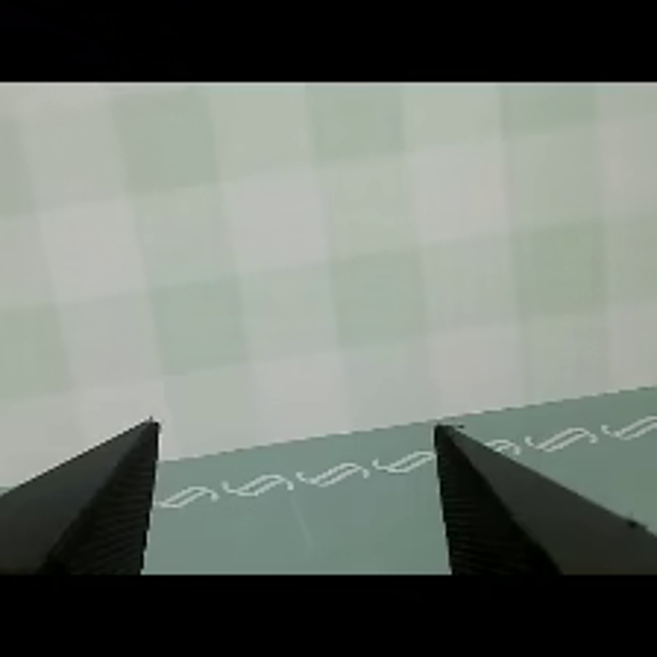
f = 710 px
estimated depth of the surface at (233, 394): 30.8 centimetres
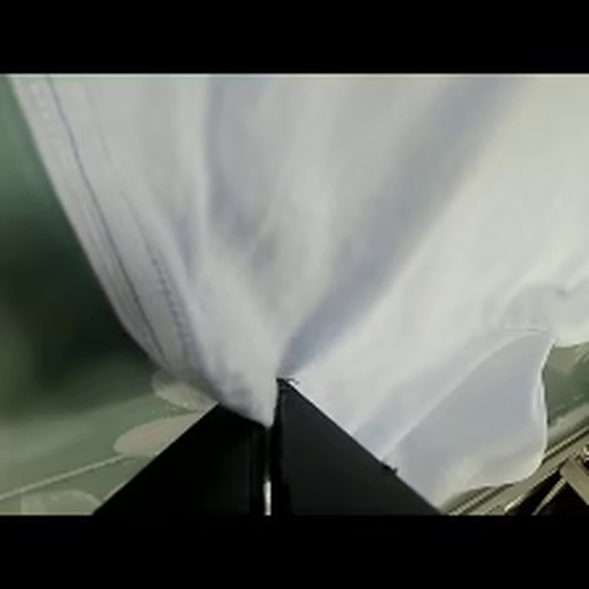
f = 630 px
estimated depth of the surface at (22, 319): 11.7 centimetres
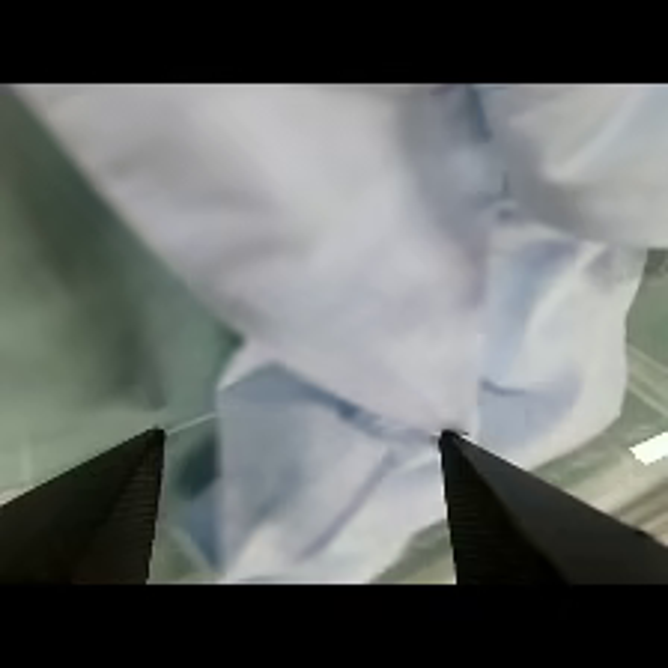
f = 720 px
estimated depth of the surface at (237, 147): 15.2 centimetres
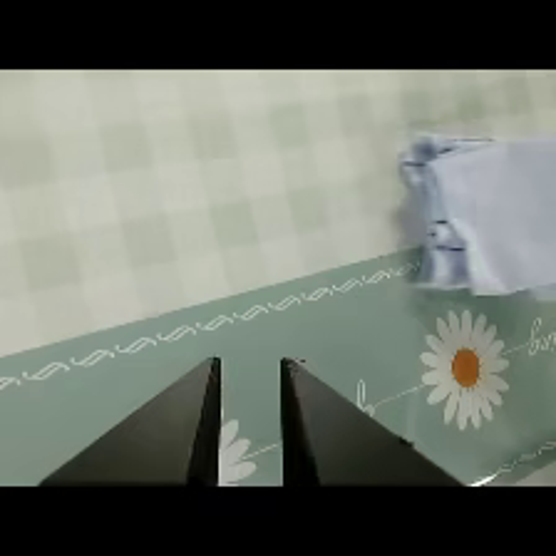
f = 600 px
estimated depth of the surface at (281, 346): 51.8 centimetres
